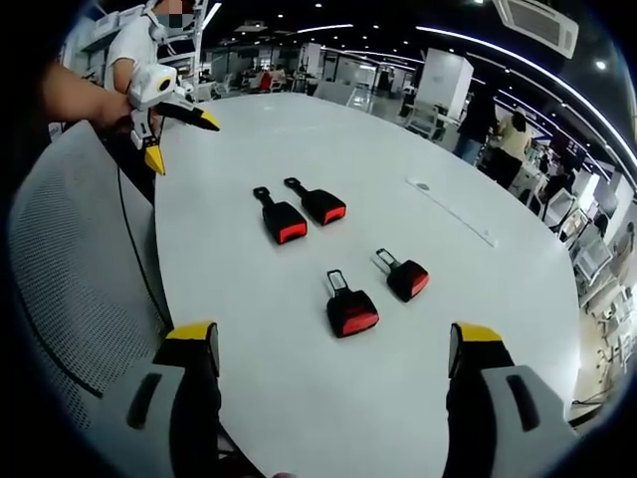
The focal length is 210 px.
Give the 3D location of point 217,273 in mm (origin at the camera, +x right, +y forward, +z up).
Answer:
(-148, 264, -47)

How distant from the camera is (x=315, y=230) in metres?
0.36

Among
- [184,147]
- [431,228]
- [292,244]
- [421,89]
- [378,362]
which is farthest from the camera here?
[421,89]

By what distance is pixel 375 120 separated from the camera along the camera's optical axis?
3.569 ft

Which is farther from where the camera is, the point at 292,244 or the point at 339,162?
the point at 339,162

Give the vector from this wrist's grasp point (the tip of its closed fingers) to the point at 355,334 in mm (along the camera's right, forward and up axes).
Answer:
(34, 110, -52)

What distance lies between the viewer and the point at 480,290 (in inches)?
12.51

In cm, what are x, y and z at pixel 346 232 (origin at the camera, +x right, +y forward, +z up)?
(3.9, 36.7, 1.2)

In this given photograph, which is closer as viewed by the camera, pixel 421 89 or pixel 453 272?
pixel 453 272

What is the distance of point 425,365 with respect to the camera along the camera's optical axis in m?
0.21

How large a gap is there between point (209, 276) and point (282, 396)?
0.597 feet

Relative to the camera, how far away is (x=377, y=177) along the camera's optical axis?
0.55m

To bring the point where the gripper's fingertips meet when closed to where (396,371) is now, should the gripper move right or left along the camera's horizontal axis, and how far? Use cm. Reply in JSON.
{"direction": "right", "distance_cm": 8.2}

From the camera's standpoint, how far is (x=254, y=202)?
1.272 feet

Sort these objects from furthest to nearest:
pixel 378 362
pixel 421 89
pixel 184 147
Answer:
pixel 421 89 → pixel 184 147 → pixel 378 362

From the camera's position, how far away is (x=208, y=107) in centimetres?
106.0

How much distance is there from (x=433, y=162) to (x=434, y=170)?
0.10 m

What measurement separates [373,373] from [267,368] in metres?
0.12

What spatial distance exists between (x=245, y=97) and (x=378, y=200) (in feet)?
5.25

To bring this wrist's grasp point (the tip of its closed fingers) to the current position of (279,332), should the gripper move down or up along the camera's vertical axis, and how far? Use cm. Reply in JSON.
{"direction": "down", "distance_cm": 4.5}

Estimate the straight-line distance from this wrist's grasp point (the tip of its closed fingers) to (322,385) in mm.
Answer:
113

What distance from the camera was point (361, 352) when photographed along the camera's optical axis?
0.22 metres

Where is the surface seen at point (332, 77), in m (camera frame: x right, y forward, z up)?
(0.246, 4.731, 4.626)

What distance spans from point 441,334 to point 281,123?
902mm

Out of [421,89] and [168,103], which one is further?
[421,89]

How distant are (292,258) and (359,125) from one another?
92.7 cm

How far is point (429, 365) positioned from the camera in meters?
0.21
